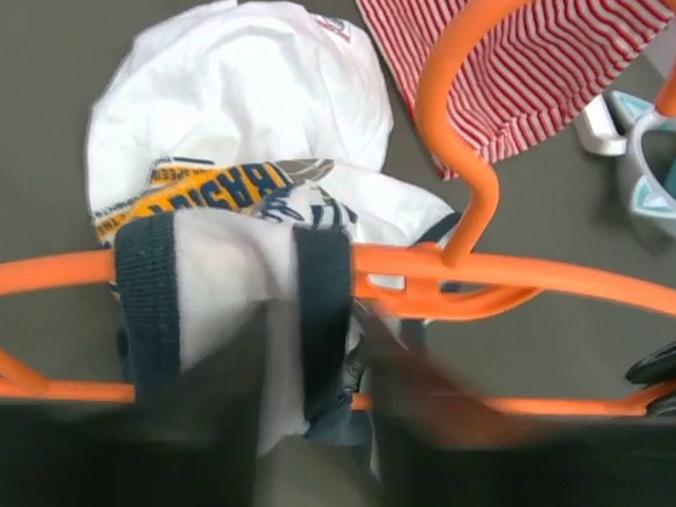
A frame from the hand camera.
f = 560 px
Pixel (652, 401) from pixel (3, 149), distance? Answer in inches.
15.5 inches
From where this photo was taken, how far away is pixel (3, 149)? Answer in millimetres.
356 millimetres
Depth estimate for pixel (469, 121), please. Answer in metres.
0.510 metres
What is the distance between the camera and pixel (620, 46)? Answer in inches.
16.9 inches
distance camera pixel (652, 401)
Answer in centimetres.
24.1 centimetres
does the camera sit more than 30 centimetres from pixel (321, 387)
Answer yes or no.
no
